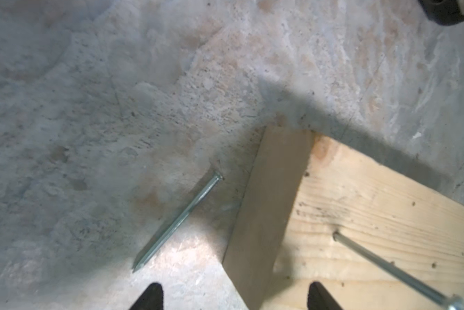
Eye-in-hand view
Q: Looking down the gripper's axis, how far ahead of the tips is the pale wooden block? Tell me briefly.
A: 21 mm from the fingertips.
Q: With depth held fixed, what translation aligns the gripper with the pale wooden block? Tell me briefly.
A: Shift it 36 mm right and 32 mm up.
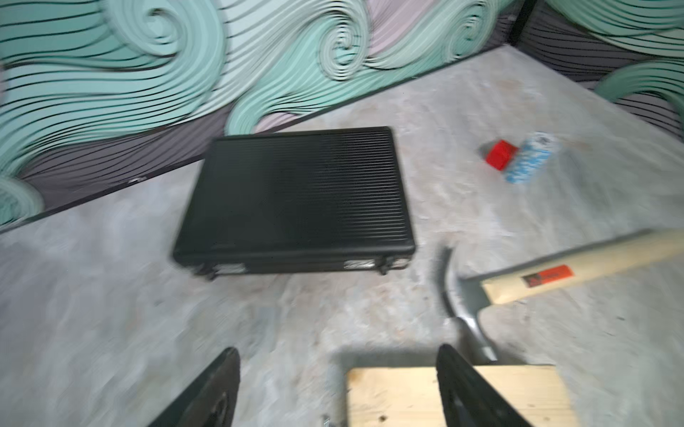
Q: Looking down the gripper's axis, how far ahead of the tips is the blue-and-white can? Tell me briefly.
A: 288 mm from the fingertips.
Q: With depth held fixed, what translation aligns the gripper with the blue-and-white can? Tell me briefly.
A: Shift it 291 mm right and 19 mm up.
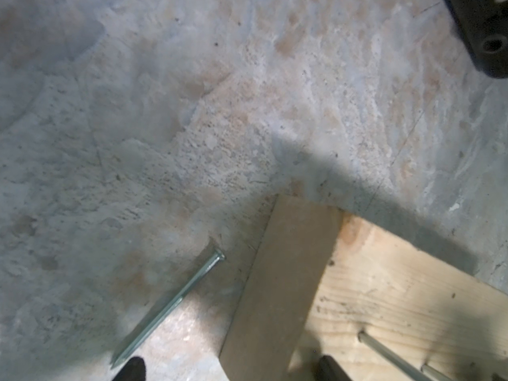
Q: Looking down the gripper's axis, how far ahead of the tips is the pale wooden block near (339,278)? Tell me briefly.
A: 8 mm from the fingertips.
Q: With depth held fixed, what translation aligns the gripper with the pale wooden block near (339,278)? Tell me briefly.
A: Shift it 36 mm right and 30 mm up.
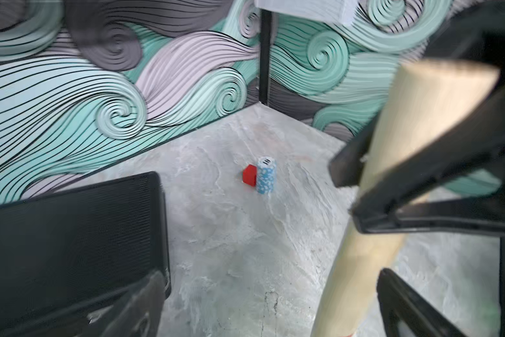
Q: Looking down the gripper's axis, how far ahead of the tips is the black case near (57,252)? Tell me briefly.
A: 140 mm from the fingertips.
